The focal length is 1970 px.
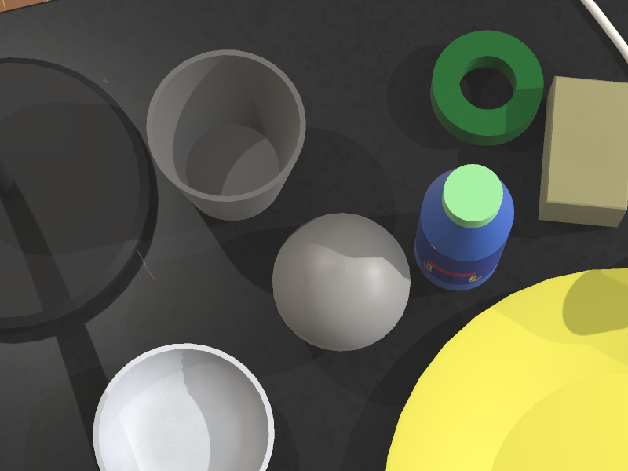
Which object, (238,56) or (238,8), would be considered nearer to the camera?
(238,56)

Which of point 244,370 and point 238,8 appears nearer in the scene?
point 244,370

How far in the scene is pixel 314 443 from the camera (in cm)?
107.6

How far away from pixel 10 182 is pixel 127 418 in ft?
0.471

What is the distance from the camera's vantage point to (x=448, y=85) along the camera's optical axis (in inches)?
43.62

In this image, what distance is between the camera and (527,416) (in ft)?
3.530

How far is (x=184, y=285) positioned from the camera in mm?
1099

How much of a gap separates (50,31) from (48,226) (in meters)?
0.123

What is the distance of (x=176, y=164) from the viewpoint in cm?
108.5

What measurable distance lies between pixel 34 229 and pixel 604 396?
32.6 cm

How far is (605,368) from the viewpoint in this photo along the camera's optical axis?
1.082m

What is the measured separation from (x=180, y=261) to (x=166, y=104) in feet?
0.324

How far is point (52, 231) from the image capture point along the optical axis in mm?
1088

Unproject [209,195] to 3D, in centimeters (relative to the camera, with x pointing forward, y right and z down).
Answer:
(102.4, -5.4, -2.1)

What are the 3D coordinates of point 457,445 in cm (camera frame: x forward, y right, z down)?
(106.5, 7.7, 11.3)

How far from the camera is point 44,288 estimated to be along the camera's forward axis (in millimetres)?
1080
